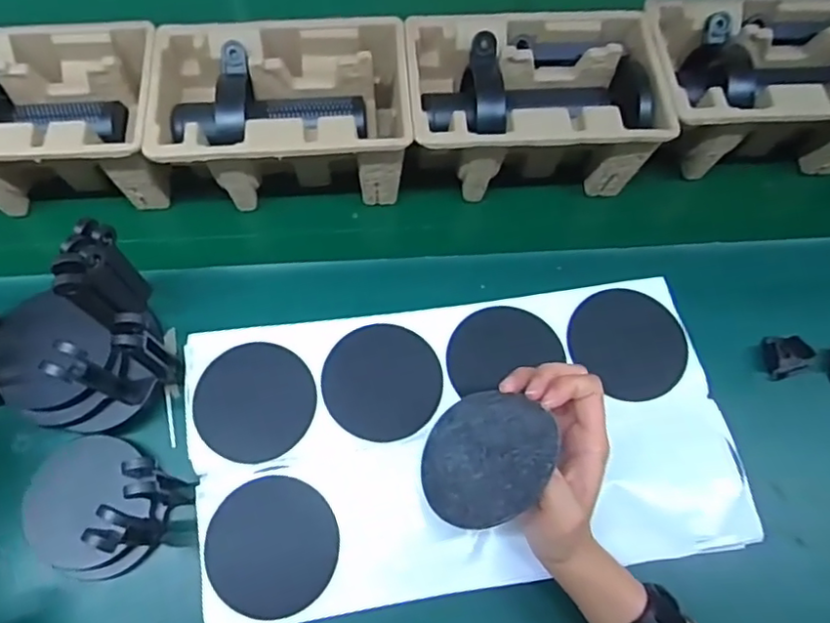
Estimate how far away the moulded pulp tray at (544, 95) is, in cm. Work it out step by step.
Edge pixels: (412, 119), (677, 121)
Physical size: about 25.5 cm
Size in the image = sqrt((677 - 412)^2 + (121 - 119)^2) = 265 px
Focal length: about 600 px
Depth = focal length * physical size / size in the image = 600 * 25.5 / 265 = 57.7 cm
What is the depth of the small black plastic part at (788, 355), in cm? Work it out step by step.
Edge pixels: (761, 354), (816, 354)
Physical size: about 4.8 cm
Size in the image = 816 - 761 = 55 px
Depth = focal length * physical size / size in the image = 600 * 4.8 / 55 = 52.4 cm
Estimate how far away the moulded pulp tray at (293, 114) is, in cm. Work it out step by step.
Edge pixels: (145, 118), (410, 118)
Physical size: about 25.5 cm
Size in the image = 410 - 145 = 265 px
Depth = focal length * physical size / size in the image = 600 * 25.5 / 265 = 57.7 cm
